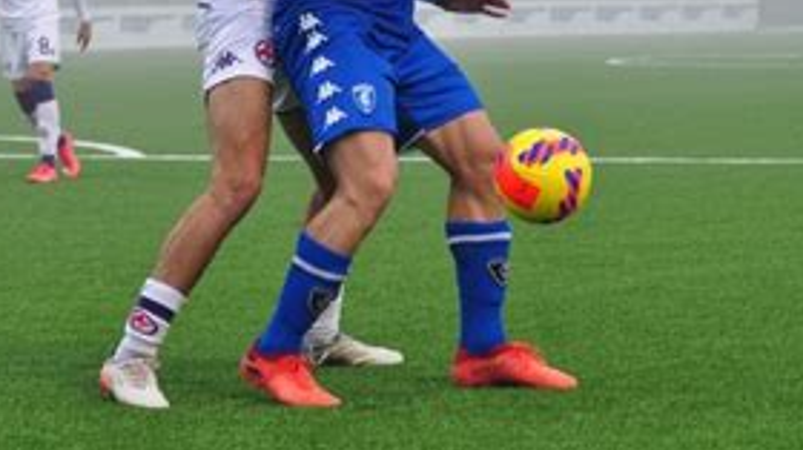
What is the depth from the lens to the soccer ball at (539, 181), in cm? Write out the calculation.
Edge pixels: (495, 173), (594, 173)
Physical size across the line of sight ≈ 29.8 cm
Apparent size = 594 - 495 = 99 px
Focal length ≈ 4940 px
Distance = focal length · physical size / apparent size = 4940 · 29.8 / 99 = 1487.0 cm
